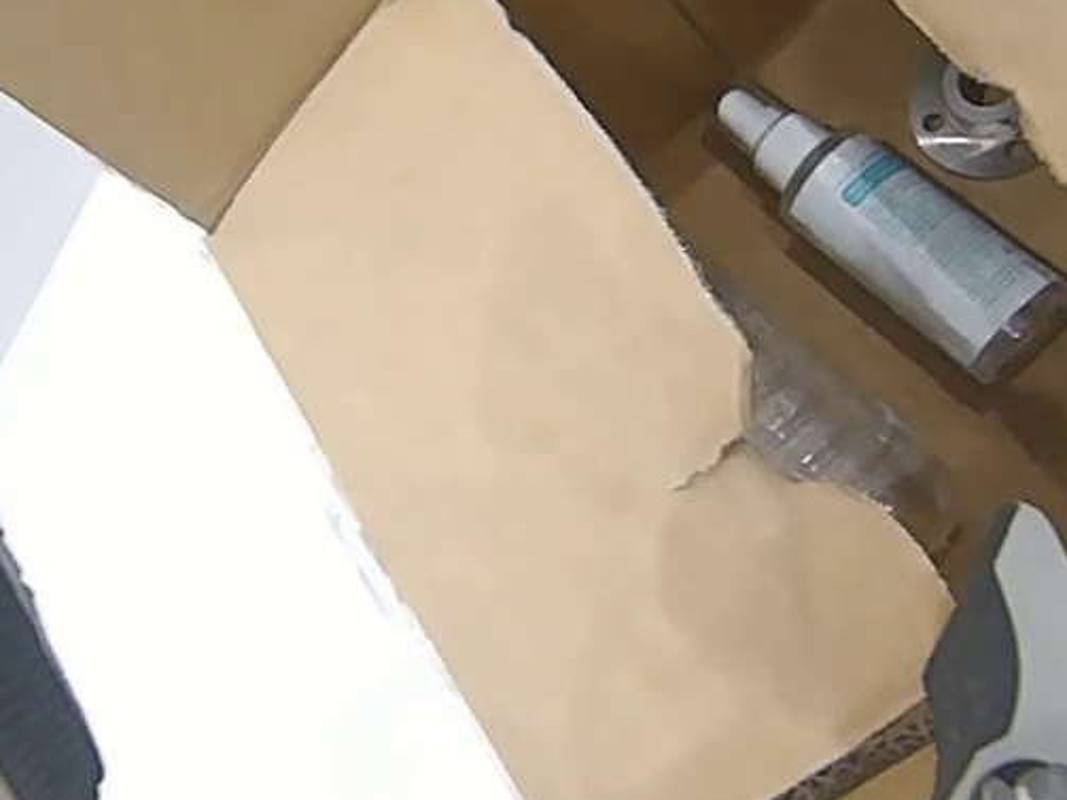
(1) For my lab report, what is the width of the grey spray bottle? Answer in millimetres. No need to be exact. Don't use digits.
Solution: Forty millimetres.
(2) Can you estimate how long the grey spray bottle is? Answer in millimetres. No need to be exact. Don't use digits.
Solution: One hundred forty-three millimetres.
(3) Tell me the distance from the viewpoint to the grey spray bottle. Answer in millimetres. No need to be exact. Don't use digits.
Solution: Three hundred thirty-two millimetres.
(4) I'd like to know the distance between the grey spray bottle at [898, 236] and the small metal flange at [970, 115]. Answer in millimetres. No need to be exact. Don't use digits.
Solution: Fifty-three millimetres.
